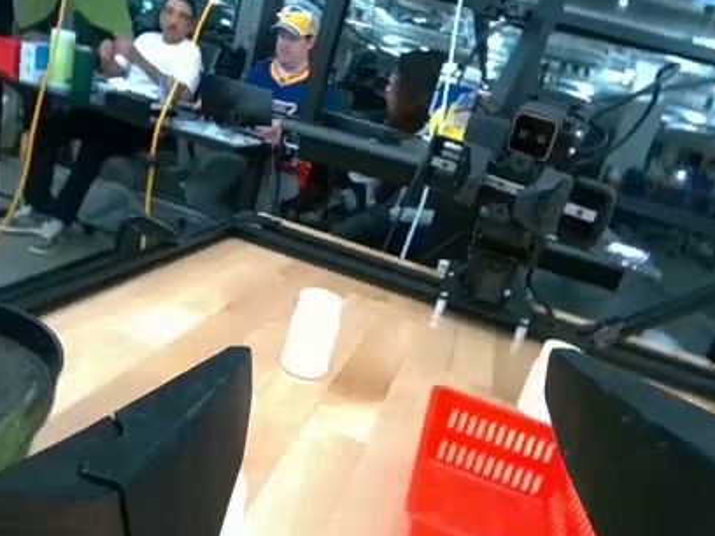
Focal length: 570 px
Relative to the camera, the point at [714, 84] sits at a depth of 3447 mm.
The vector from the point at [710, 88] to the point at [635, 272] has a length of 3020 mm.
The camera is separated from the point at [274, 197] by 2354 mm.
